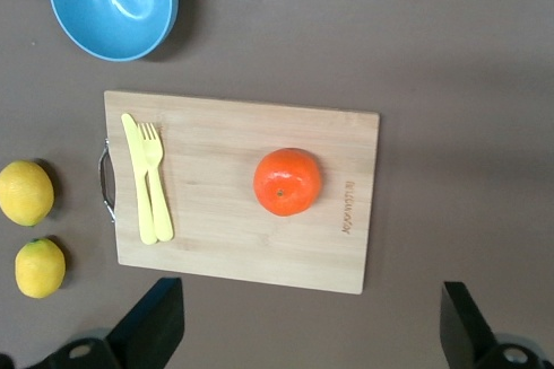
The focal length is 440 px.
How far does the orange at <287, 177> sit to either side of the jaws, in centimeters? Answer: Left: 4.7cm
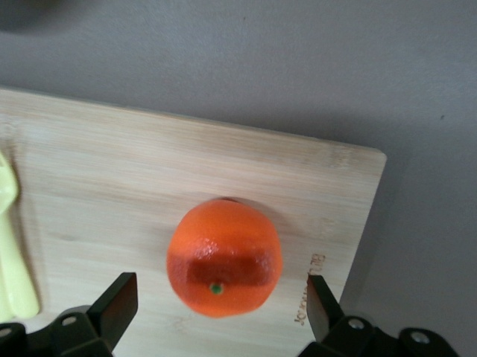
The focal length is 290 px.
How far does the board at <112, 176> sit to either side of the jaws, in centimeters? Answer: Left: 8.3cm
